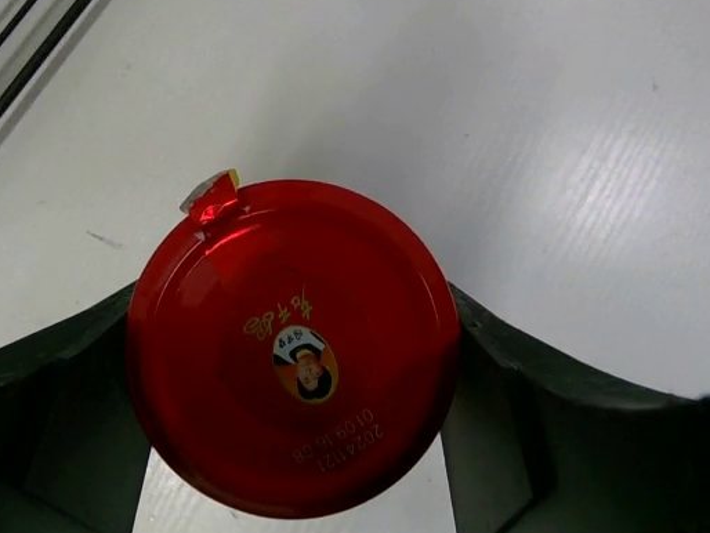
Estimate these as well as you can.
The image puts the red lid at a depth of 10.8 cm.
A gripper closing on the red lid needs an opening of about 6.6 cm.
